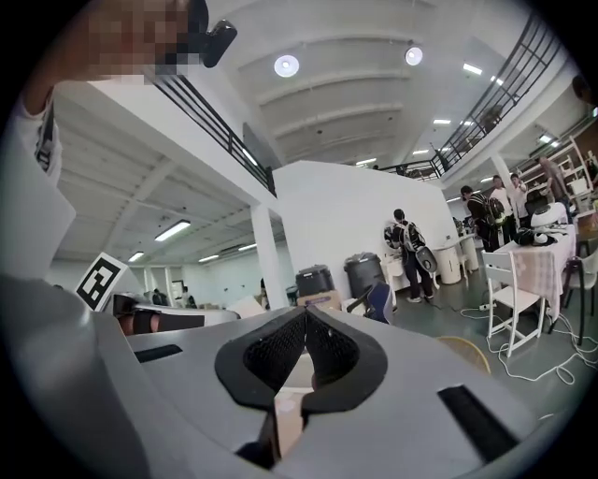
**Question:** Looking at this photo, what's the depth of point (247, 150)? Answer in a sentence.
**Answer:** Relative to the camera, point (247, 150) sits at a depth of 2.50 m.

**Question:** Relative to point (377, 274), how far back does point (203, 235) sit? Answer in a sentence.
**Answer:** Behind point (377, 274), at a greater camera distance, sits point (203, 235), by 1.16 m.

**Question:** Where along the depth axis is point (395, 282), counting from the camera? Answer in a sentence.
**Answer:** From the look of it, point (395, 282) is 2.50 m from the camera.

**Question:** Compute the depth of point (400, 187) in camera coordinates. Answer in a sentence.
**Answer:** The estimated depth of point (400, 187) from the camera is 2.74 m.

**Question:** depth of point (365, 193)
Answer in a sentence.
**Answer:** From the lens, point (365, 193) is about 2.86 m away.

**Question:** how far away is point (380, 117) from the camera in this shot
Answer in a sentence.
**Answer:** The camera's distance to point (380, 117) comes out to 4.44 m.

